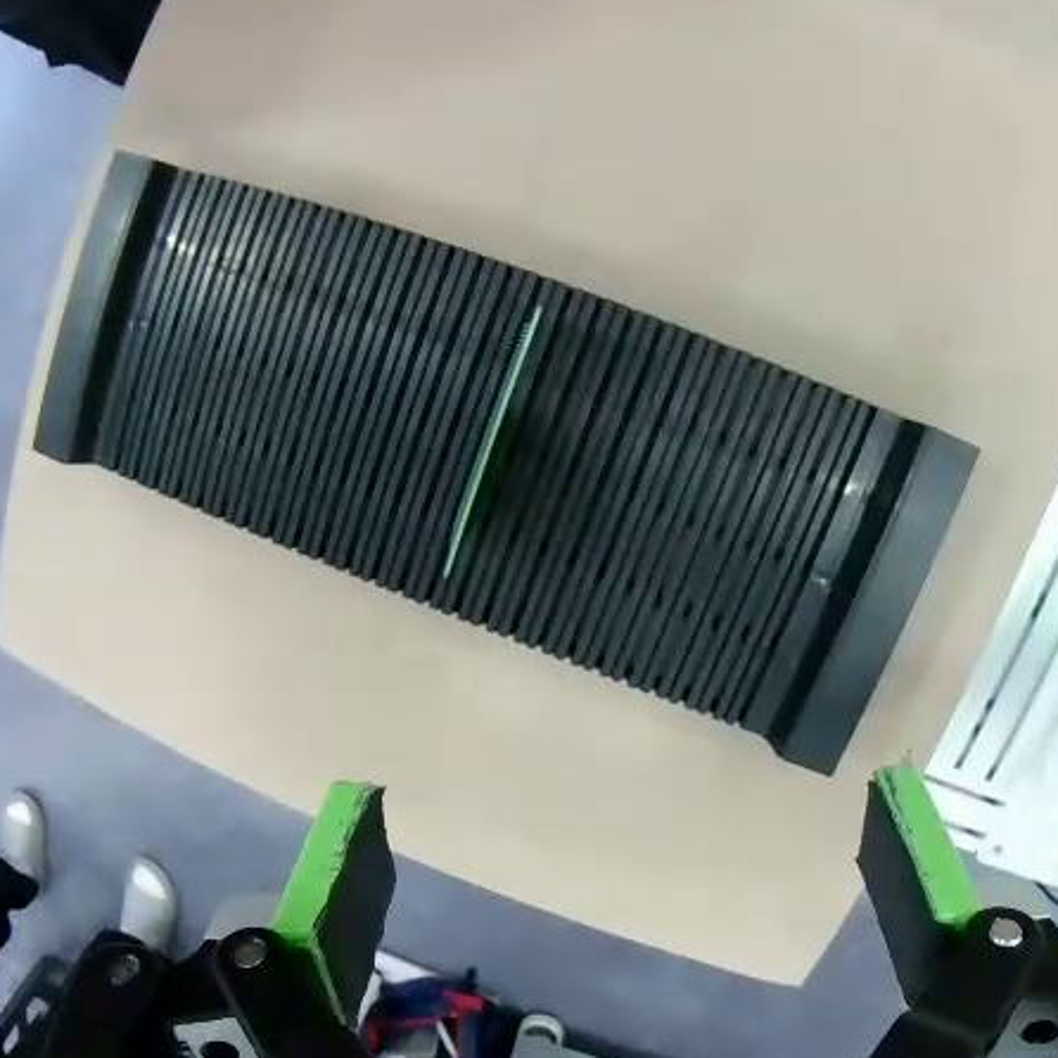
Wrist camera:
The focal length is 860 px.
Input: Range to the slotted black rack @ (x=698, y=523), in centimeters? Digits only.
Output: 41.8
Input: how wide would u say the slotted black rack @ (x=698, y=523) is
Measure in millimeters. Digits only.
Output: 174
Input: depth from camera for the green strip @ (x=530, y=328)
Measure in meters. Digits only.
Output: 0.399
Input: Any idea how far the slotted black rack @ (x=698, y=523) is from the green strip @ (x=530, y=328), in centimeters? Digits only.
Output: 12.4
